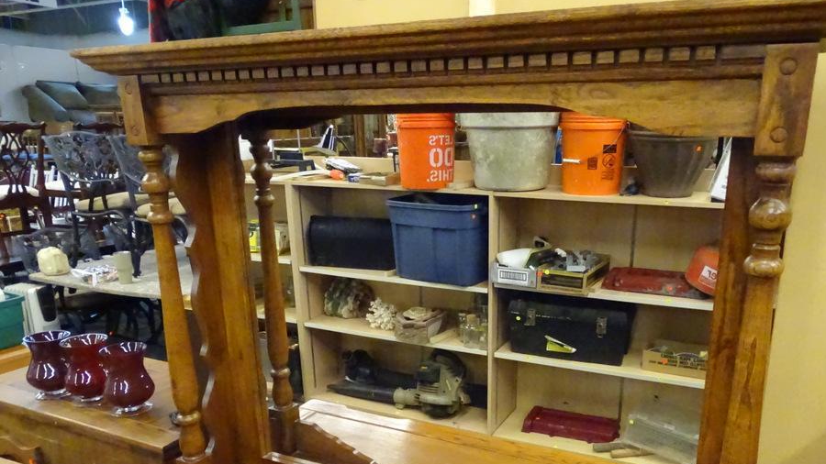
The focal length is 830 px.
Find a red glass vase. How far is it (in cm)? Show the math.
Position in the image: (126, 379)
Opposite edges: (122, 343), (130, 416)
Size in pixels = √((130 − 122)² + (416 − 343)²) = 73 px
Real size ≈ 15.5 cm
Distance from the camera = focal length × real size ÷ size in pixels = 830 × 15.5 ÷ 73 = 176.2 cm
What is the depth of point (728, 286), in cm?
107.9
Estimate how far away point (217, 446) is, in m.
1.400
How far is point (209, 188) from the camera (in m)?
1.336
